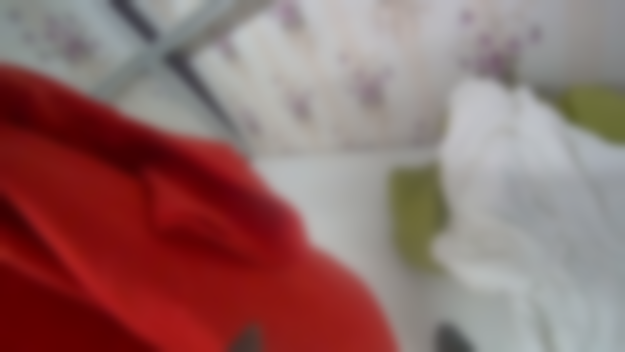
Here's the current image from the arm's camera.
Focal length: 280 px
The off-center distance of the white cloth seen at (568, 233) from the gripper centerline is twenty-three centimetres right.
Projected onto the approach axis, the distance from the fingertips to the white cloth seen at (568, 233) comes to seventeen centimetres.
